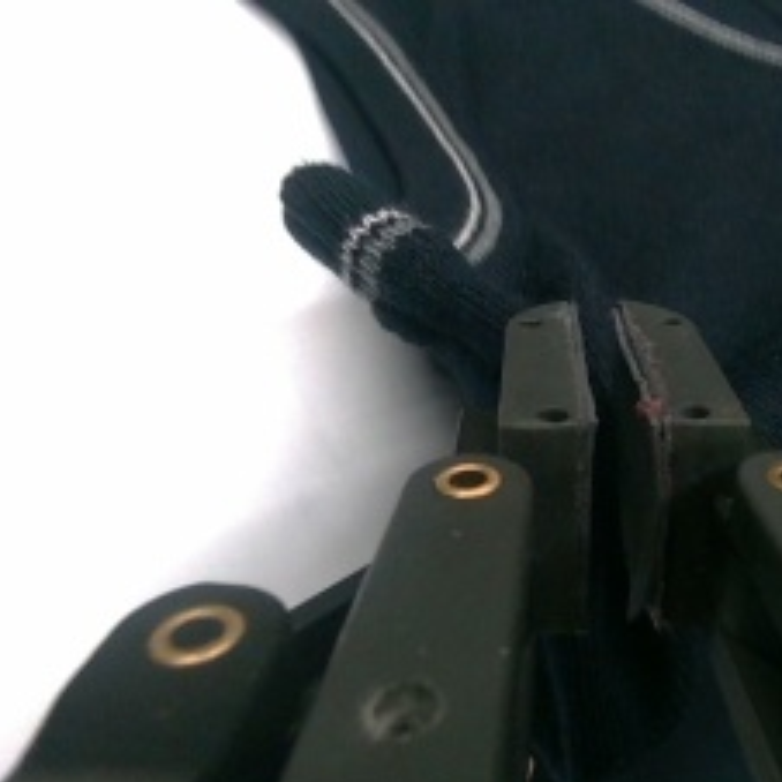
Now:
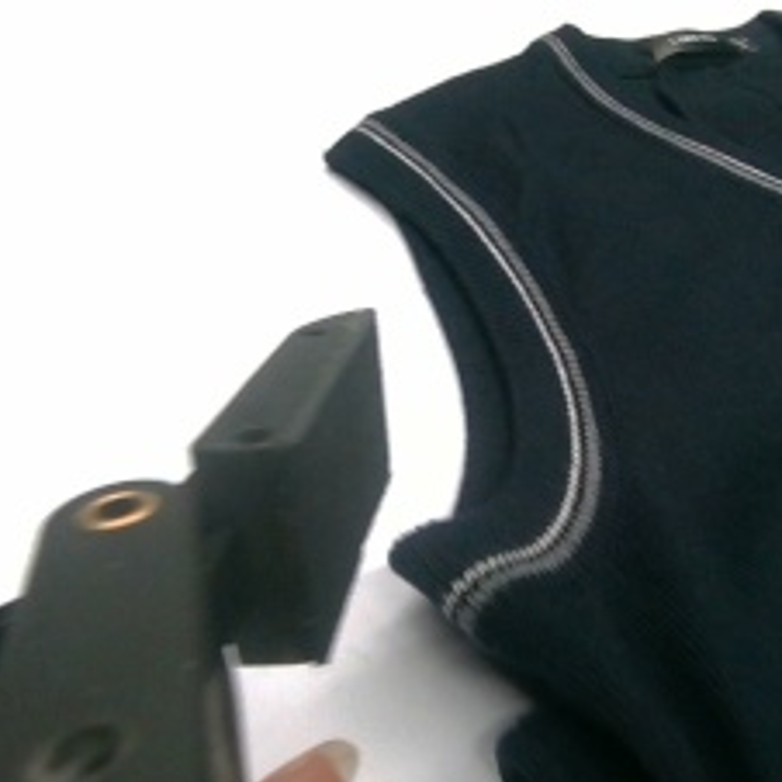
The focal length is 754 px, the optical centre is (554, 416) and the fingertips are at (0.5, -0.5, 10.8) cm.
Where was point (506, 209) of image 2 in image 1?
[415, 36]
